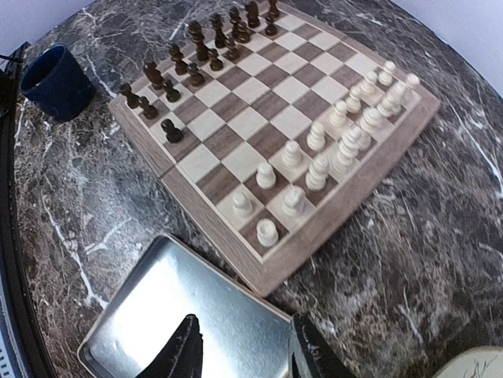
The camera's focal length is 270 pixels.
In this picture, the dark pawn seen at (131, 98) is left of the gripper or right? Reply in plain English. The dark pawn seen at (131, 98) is positioned to the gripper's left.
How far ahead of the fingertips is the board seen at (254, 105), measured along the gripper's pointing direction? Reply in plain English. In the gripper's forward direction, the gap from the tips to the board seen at (254, 105) measures 21 centimeters.
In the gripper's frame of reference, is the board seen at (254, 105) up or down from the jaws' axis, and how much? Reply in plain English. In the end effector's frame, the vertical correction needed to align with the board seen at (254, 105) is 5 centimeters up.
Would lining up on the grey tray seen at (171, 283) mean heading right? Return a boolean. false
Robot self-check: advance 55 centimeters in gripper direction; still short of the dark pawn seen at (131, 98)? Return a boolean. false
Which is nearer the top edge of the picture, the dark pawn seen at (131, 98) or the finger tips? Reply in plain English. The dark pawn seen at (131, 98) is nearer the top of the picture than the finger tips.
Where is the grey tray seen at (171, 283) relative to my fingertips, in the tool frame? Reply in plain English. In the end effector's own frame, reaching the grey tray seen at (171, 283) takes a move of 7 centimeters left, 9 centimeters down and 11 centimeters forward.
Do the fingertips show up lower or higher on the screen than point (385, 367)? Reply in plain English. In the picture, the fingertips appear higher than point (385, 367).
